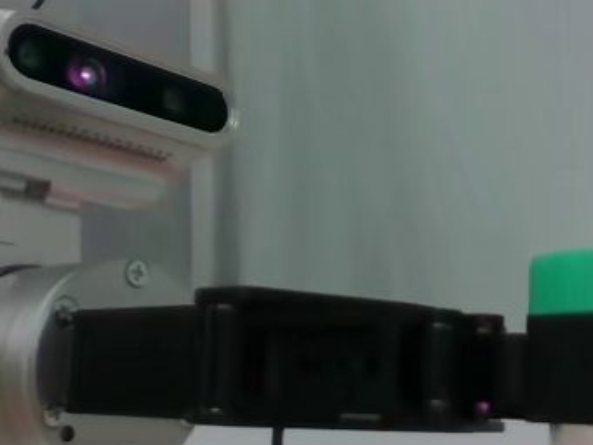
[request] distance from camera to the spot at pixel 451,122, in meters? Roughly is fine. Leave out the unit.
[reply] 0.98
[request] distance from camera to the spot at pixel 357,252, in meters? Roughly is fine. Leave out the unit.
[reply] 1.15
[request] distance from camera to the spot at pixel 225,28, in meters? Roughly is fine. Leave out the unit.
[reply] 1.40
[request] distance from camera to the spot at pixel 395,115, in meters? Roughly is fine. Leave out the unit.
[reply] 1.07
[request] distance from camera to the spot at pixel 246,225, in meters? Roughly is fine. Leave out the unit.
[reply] 1.41
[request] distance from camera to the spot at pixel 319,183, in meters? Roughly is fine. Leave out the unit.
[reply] 1.22
